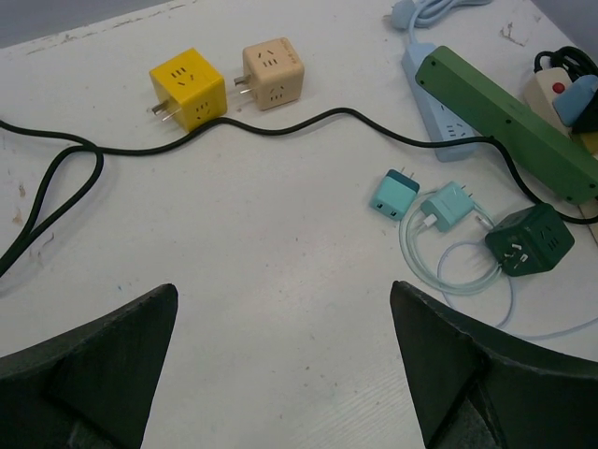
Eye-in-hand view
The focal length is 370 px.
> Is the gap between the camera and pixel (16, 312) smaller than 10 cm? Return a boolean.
false
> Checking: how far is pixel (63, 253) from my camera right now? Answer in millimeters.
Approximately 368 mm.
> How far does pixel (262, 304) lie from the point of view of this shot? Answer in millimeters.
I'd say 374 mm.
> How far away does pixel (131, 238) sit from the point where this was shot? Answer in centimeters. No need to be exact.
Depth: 38 cm.
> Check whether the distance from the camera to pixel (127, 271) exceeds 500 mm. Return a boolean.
false
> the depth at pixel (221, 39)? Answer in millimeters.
The depth is 491 mm.
